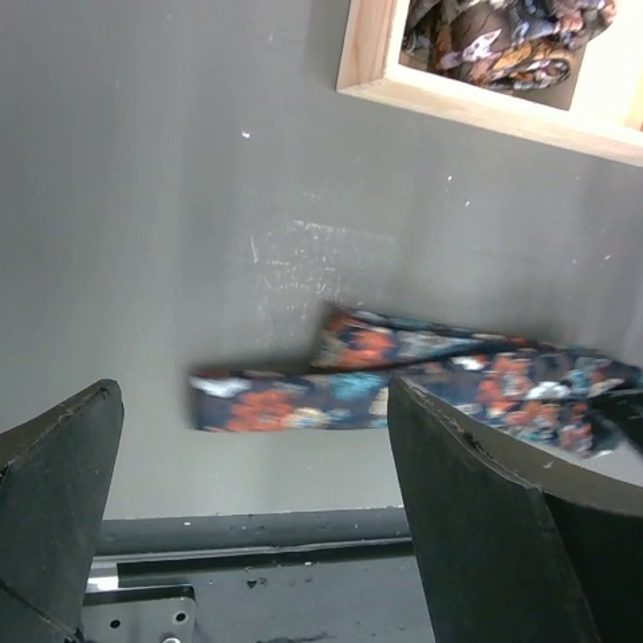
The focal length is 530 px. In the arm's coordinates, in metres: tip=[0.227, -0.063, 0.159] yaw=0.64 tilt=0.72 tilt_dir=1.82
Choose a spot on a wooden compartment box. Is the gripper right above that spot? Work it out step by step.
Wooden compartment box: pixel (624, 101)
Going straight down, the gripper lands at: (172, 302)
Offset right in the image ~ 0.294 m
Offset up in the image ~ 0.114 m
Image right, in the arm's axes = (cos(yaw), sin(yaw)) = (cos(0.64), sin(0.64)) = (0.802, 0.597)
Image up, in the arm's axes = (-sin(yaw), cos(yaw)) = (-0.597, 0.802)
Move = offset right * image right + offset up * image up = 0.294 * (0.802, 0.597) + 0.114 * (-0.597, 0.802) = (0.168, 0.267) m
Target = tip + move = (0.227, -0.063) + (0.168, 0.267) = (0.395, 0.204) m
Length of the move = sqrt(0.168**2 + 0.267**2) = 0.315 m
Lined up (within 0.02 m)? 0.315 >= 0.02, so no
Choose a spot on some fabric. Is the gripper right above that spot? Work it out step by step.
Fabric: pixel (527, 387)
Going straight down, the gripper lands at: (172, 302)
Offset right in the image ~ 0.227 m
Offset up in the image ~ -0.068 m
Image right, in the arm's axes = (cos(yaw), sin(yaw)) = (cos(0.64), sin(0.64)) = (0.802, 0.597)
Image up, in the arm's axes = (-sin(yaw), cos(yaw)) = (-0.597, 0.802)
Move = offset right * image right + offset up * image up = 0.227 * (0.802, 0.597) + (-0.068) * (-0.597, 0.802) = (0.223, 0.081) m
Target = tip + move = (0.227, -0.063) + (0.223, 0.081) = (0.450, 0.018) m
Length of the move = sqrt(0.223**2 + 0.081**2) = 0.237 m
Lined up (within 0.02 m)? 0.237 >= 0.02, so no
